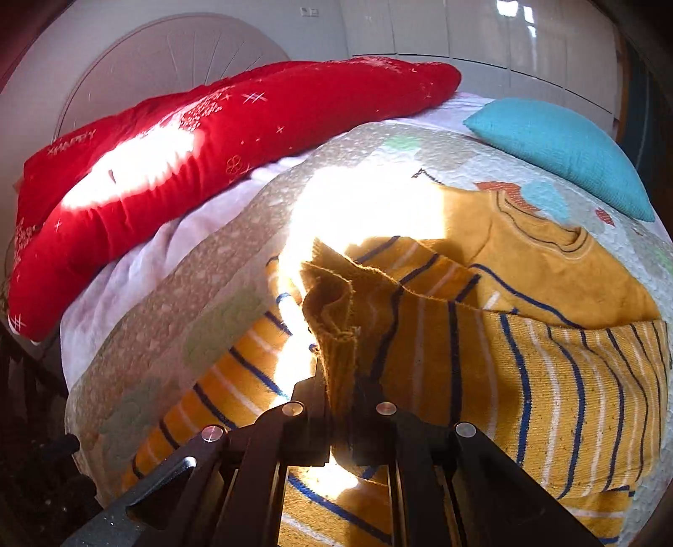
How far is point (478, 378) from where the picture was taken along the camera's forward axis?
13.3cm

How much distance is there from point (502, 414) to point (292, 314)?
0.488ft

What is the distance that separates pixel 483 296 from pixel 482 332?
33 mm

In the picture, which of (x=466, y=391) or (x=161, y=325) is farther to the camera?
(x=161, y=325)

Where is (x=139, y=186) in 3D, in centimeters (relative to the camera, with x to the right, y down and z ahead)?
(-27.9, -15.1, 27.5)

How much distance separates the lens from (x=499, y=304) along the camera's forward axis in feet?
0.550

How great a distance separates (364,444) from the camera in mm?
68

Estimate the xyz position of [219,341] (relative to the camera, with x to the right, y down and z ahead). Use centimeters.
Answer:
(-9.4, 4.3, 19.9)

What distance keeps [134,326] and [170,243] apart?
14.5 cm

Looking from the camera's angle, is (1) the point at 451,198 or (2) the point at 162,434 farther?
(1) the point at 451,198

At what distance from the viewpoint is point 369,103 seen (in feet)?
1.484

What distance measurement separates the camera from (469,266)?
19.4cm

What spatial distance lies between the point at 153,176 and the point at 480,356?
1.424ft

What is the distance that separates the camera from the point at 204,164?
322 millimetres

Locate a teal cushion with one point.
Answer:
(560, 147)

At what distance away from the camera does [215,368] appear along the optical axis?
6.89 inches

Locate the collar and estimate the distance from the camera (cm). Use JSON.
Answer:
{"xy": [542, 227], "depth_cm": 21.9}

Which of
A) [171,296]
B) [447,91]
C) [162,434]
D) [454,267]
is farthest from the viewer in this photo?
[447,91]

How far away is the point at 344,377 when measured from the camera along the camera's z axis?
0.087 m
